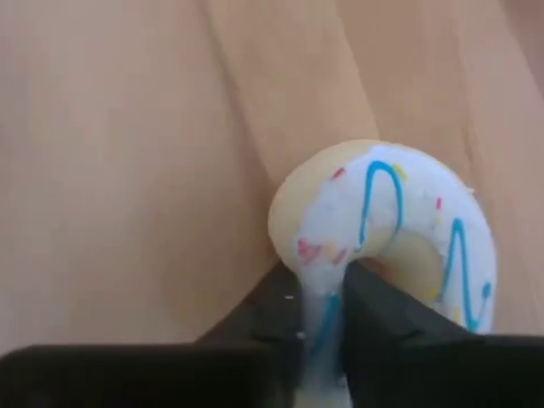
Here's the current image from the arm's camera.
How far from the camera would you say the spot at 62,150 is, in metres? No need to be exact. about 0.12 metres
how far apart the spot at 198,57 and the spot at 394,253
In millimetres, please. about 94 millimetres
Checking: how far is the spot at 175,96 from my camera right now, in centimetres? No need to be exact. about 13 centimetres
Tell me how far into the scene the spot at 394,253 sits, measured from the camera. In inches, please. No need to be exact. about 4 inches
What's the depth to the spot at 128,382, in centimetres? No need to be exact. about 4 centimetres
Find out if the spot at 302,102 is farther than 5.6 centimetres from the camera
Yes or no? yes
